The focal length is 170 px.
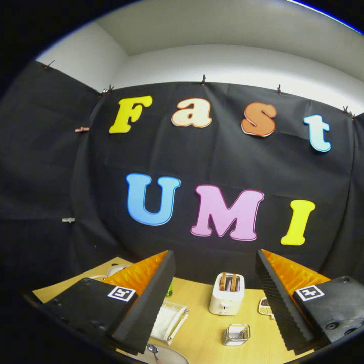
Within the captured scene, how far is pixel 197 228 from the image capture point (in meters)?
0.83

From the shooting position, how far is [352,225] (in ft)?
1.75

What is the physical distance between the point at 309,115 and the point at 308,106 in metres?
0.09

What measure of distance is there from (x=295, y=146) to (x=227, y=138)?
0.39 meters

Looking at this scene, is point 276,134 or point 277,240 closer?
point 277,240

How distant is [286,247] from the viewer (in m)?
0.69

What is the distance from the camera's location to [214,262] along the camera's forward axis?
78.5 centimetres

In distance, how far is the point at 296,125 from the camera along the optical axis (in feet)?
2.48

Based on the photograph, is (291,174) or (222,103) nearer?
(291,174)

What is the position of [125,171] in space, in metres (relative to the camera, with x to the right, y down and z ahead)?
(-0.357, -0.075, 0.991)

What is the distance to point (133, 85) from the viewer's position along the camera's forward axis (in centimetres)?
119.6

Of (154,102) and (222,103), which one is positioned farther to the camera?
(154,102)

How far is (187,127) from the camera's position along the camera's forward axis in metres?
0.92

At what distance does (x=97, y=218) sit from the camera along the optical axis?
1.05m

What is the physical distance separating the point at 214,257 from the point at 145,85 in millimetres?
1448

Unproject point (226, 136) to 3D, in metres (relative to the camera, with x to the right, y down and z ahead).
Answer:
(0.234, -0.290, 0.850)

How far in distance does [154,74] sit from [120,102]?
0.43m
